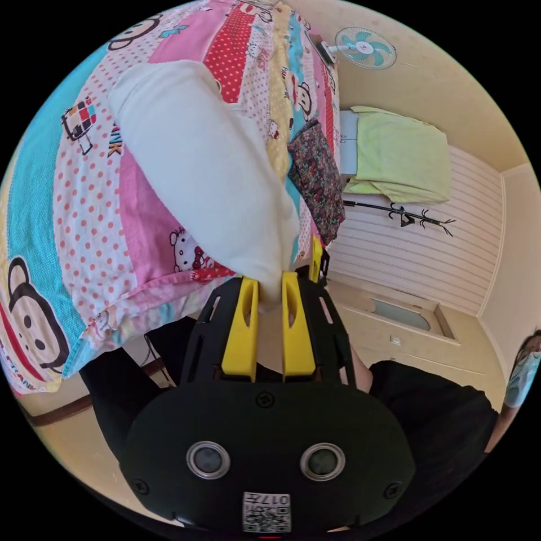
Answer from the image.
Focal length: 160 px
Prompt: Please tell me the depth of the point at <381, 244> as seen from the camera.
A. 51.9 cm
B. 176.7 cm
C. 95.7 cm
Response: B

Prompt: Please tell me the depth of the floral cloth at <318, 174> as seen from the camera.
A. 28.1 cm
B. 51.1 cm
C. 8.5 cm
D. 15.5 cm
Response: B

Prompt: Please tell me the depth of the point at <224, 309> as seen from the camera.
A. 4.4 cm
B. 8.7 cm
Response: B

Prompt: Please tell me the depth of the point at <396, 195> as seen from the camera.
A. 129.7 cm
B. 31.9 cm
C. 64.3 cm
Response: A

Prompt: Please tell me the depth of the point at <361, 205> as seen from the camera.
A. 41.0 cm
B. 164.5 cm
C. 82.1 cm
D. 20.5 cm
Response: B

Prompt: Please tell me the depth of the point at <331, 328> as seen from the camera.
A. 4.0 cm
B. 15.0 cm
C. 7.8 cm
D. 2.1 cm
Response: C

